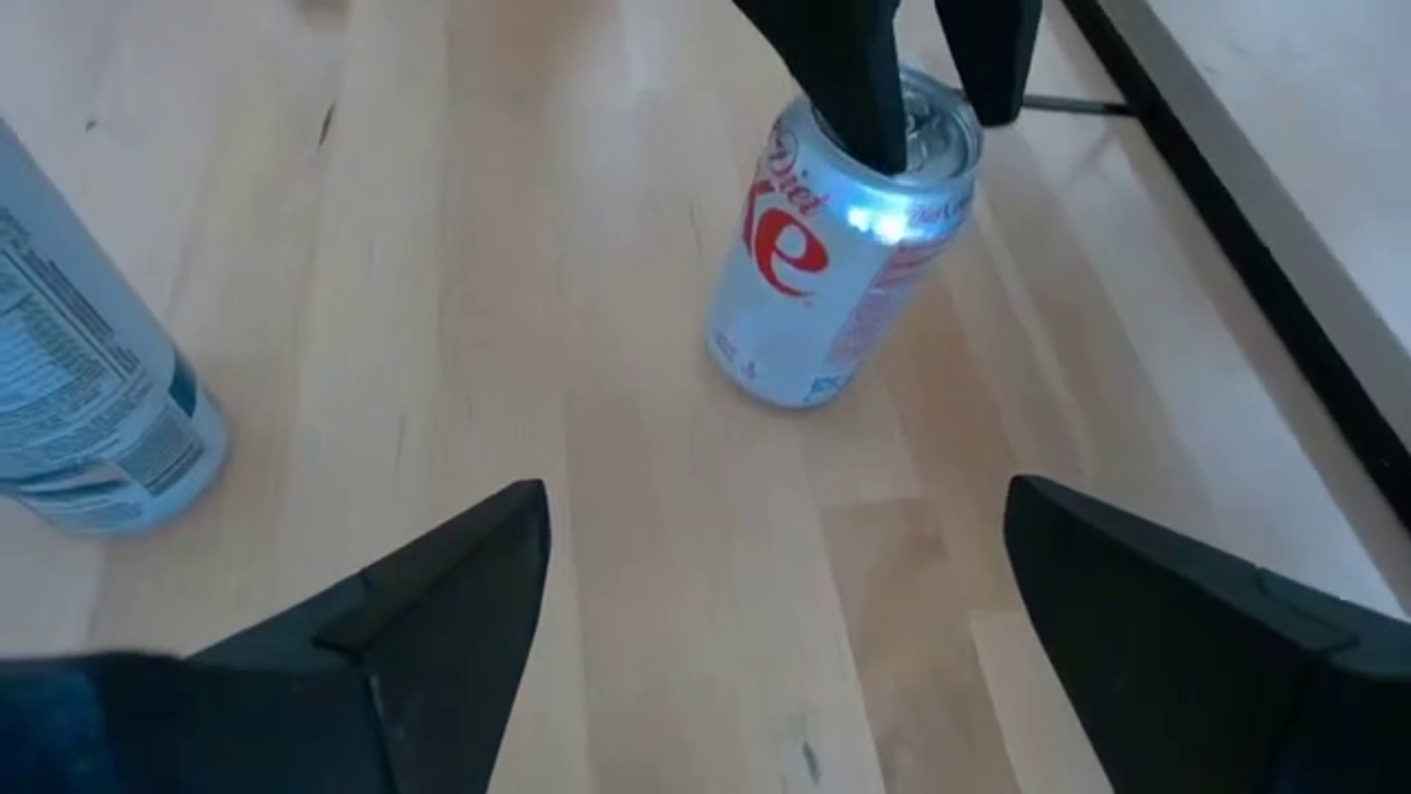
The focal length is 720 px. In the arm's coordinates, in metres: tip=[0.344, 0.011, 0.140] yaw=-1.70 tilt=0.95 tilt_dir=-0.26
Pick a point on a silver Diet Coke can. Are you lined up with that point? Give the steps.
Silver Diet Coke can: pixel (841, 243)
Where the gripper would land if lowered straight down: (658, 700)
Error right in the picture ≈ 0.036 m
Error up in the picture ≈ 0.110 m
Picture right, in the arm's axes = (cos(yaw), sin(yaw)) = (cos(-1.70), sin(-1.70)) = (-0.129, -0.992)
Picture up, in the arm's axes = (-sin(yaw), cos(yaw)) = (0.992, -0.129)
Move = error right × picture right + error up × picture up = 0.036 × (-0.129, -0.992) + 0.110 × (0.992, -0.129) = (0.104, -0.050) m
Target = tip + move = (0.344, 0.011) + (0.104, -0.050) = (0.448, -0.039) m
Distance to move = √(0.104² + (-0.050)²) = 0.115 m
Lined up (within 0.02 m)? 0.115 ≥ 0.02, so no
